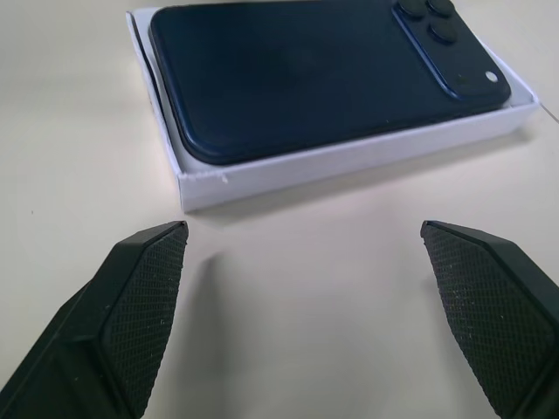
Between point (162, 319) and point (255, 327), how far is it?
a. 2 centimetres
b. 4 centimetres
b

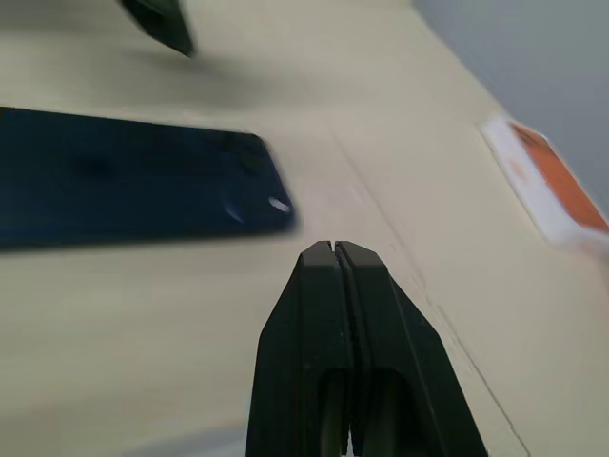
Between point (337, 293) and point (536, 157), how far is it?
a. 158 centimetres
b. 65 centimetres
c. 42 centimetres
d. 102 centimetres
c

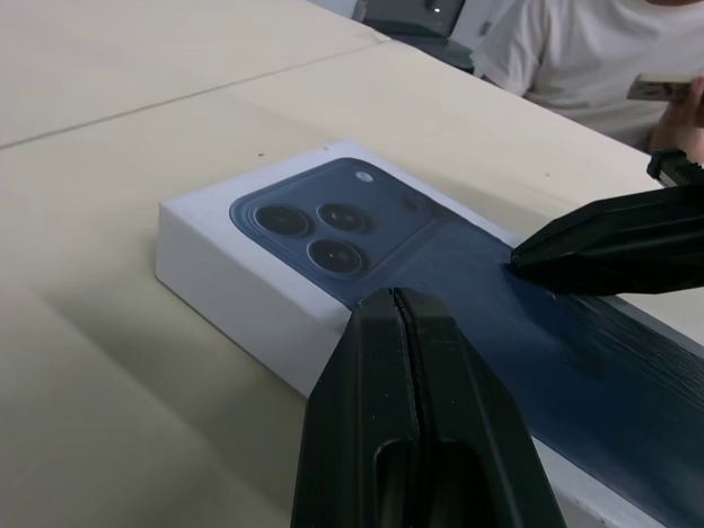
Between point (258, 355) and point (12, 481), how far is it?
a. 10 centimetres
b. 6 centimetres
c. 17 centimetres
b

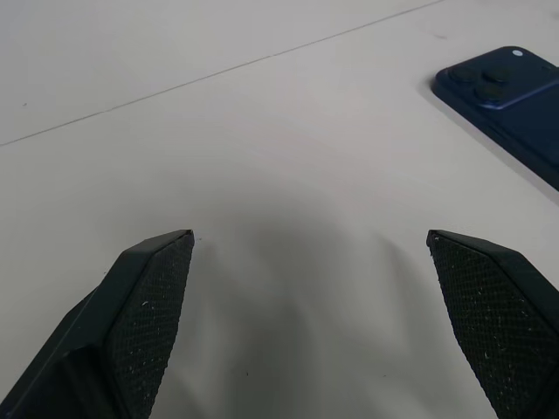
Between point (472, 77) and point (530, 287), how far is it?
a. 17 centimetres
b. 9 centimetres
a

